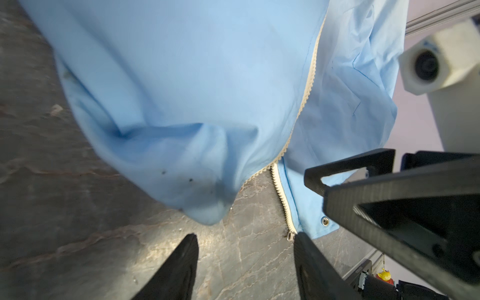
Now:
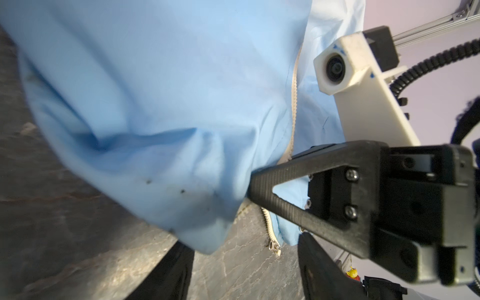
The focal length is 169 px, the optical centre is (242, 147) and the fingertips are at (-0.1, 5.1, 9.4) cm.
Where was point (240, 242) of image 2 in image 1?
[256, 230]
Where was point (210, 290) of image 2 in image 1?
[224, 272]
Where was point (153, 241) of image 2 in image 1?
[168, 220]
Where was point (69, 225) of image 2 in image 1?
[93, 198]
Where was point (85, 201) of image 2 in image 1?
[106, 178]
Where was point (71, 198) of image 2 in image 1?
[94, 174]
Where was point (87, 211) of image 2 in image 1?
[108, 187]
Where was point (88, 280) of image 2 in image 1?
[111, 249]
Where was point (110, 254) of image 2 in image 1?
[129, 228]
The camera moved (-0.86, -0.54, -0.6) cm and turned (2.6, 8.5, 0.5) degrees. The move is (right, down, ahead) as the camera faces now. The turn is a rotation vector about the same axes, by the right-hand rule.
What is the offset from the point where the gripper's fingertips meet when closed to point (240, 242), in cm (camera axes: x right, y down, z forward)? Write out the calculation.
In image 1: (256, 230)
Lens distortion: small
Without the rotation = (256, 230) rotated by (-2.6, -8.5, -0.5) degrees = (232, 240)
Disparity in x = 232 - 240 = -8 px, too small to triangulate
Depth ≈ 18.4 cm
Right of the camera ≈ -0.3 cm
Down from the camera ≈ 9.7 cm
From the fingertips = (right, down, depth) - fingertips = (-0.3, 9.7, 18.4) - (-0.1, 5.1, 9.4) = (-0.2, 4.6, 9.0) cm
Between the fingers? no
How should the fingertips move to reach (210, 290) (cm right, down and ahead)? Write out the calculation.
In image 1: (224, 272)
Lens distortion: small
Without the rotation = (224, 272) rotated by (-2.6, -8.5, -0.5) degrees = (198, 288)
Disparity in x = 198 - 210 = -12 px
Pixels from centre = 198 - 242 = -44 px
Depth = (focal length · move right - pixels from centre · move ahead) / disparity = (169 · (-0.86) - (-44) · (-0.6)) / (-12) = (-145.34 - 26.4) / (-12) = -171.74 / (-12) = 14.3 cm
Right of the camera ≈ -2.8 cm
Down from the camera ≈ 11.3 cm
From the fingertips = (right, down, depth) - fingertips = (-2.8, 11.3, 14.3) - (-0.1, 5.1, 9.4) = (-2.7, 6.2, 4.9) cm
Between the fingers? no
